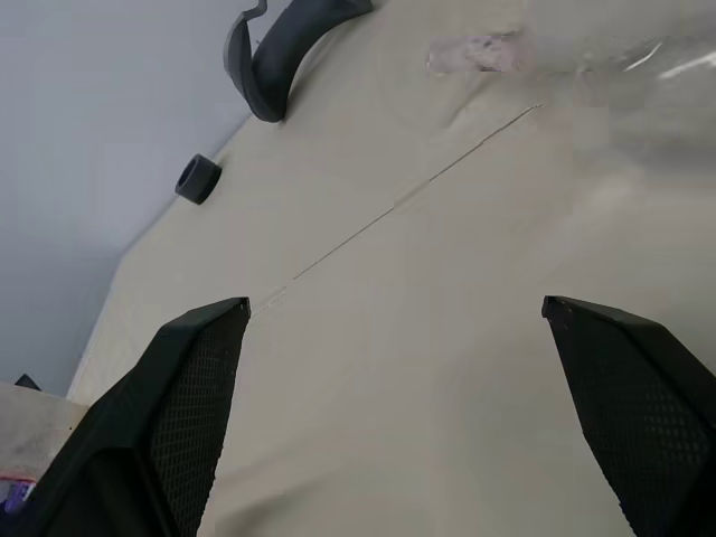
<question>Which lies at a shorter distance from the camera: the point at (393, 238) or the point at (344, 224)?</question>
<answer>point at (393, 238)</answer>
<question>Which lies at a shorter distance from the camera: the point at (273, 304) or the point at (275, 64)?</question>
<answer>point at (273, 304)</answer>
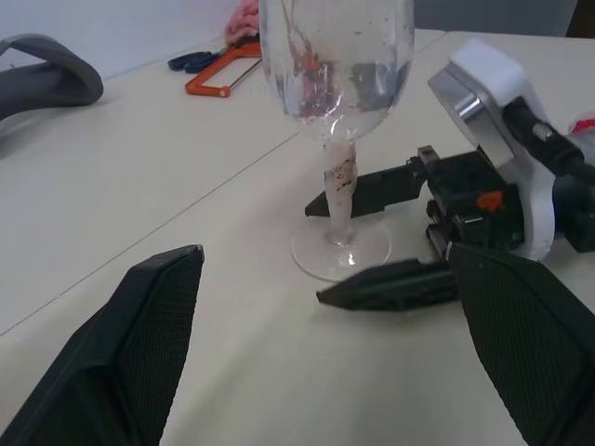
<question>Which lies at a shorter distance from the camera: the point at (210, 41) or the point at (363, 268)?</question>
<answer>point at (363, 268)</answer>
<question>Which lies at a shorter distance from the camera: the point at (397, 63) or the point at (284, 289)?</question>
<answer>point at (397, 63)</answer>
